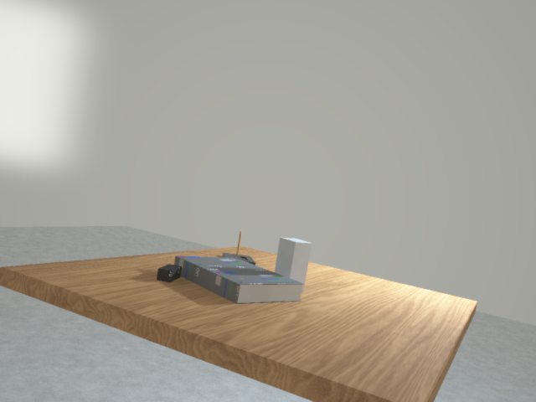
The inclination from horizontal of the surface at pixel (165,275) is 89°.
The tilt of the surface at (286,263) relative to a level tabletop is 90°.
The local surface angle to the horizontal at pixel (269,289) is 87°.
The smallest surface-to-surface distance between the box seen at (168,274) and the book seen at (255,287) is 0.8 centimetres.
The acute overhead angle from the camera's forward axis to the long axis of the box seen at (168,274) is 8°.
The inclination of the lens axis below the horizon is 2°.
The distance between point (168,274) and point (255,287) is 16.4 centimetres.
